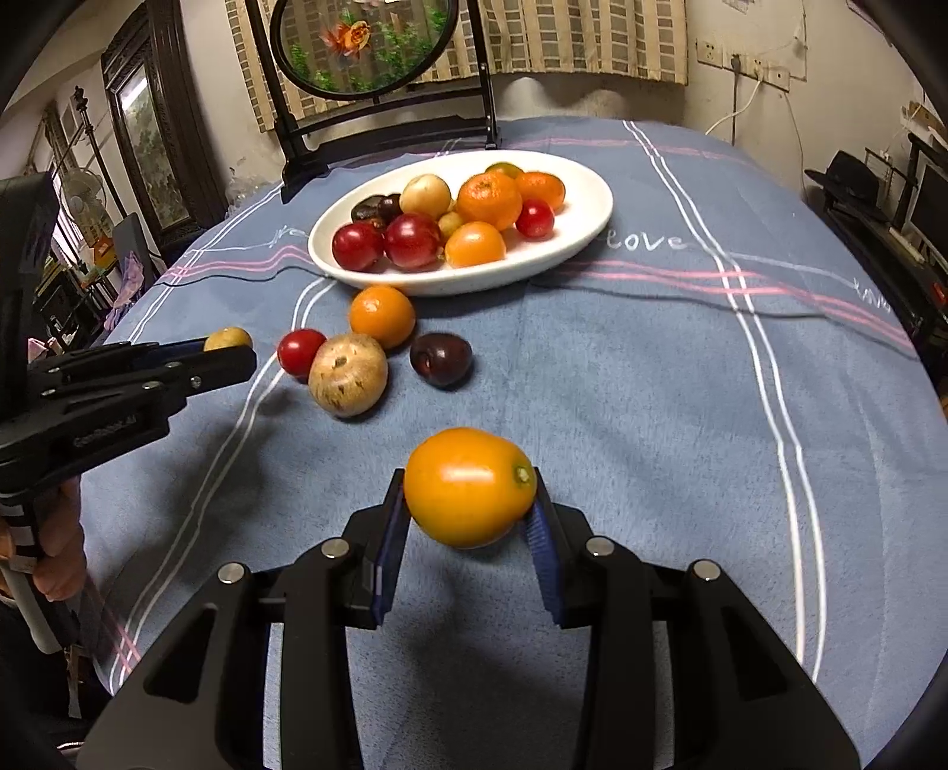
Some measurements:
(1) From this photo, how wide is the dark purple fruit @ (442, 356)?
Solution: The breadth of the dark purple fruit @ (442, 356) is about 0.032m.
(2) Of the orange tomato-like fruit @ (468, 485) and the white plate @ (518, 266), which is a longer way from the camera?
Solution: In this photo, of the orange tomato-like fruit @ (468, 485) and the white plate @ (518, 266), the more distant one is the white plate.
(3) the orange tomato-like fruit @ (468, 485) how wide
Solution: For the orange tomato-like fruit @ (468, 485), the width is 0.035m.
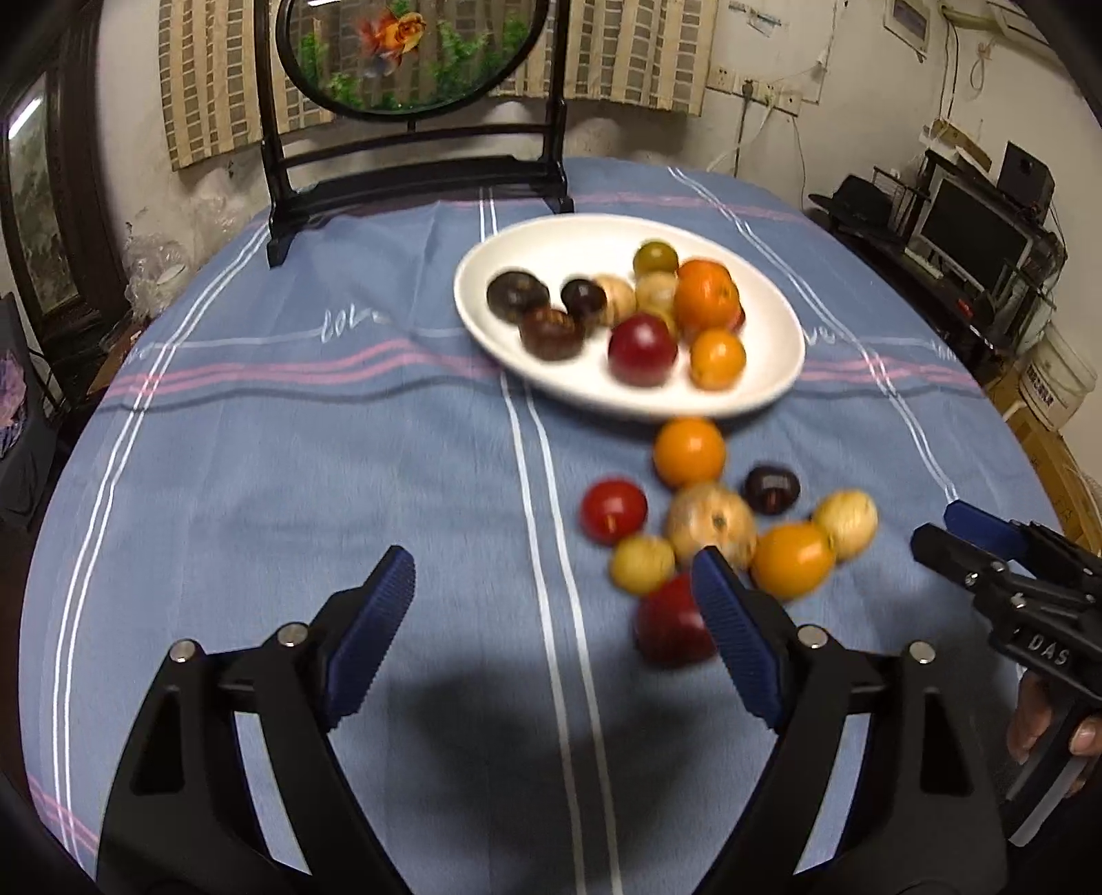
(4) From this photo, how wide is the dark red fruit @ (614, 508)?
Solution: The breadth of the dark red fruit @ (614, 508) is about 0.031m.
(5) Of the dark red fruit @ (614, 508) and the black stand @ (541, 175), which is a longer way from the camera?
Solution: In this photo, of the dark red fruit @ (614, 508) and the black stand @ (541, 175), the more distant one is the black stand.
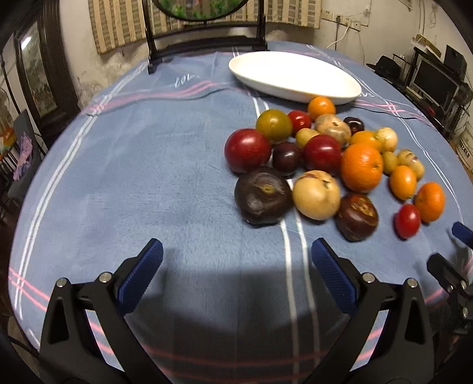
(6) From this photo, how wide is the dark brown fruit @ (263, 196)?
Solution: The breadth of the dark brown fruit @ (263, 196) is about 0.041m.
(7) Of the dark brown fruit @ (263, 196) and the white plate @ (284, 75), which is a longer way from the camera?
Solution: In this photo, of the dark brown fruit @ (263, 196) and the white plate @ (284, 75), the more distant one is the white plate.
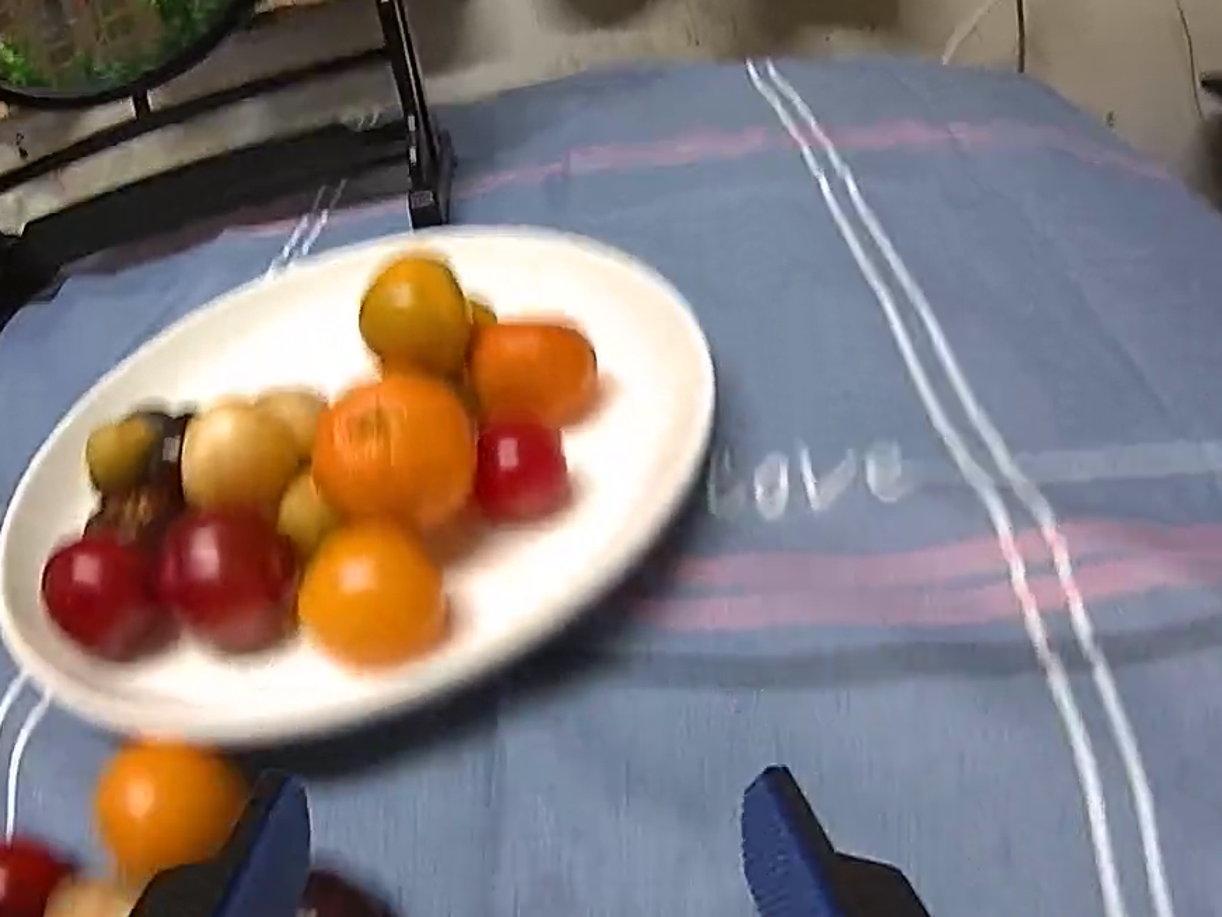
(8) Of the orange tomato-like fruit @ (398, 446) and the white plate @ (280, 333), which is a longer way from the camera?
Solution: In this photo, of the orange tomato-like fruit @ (398, 446) and the white plate @ (280, 333), the more distant one is the white plate.
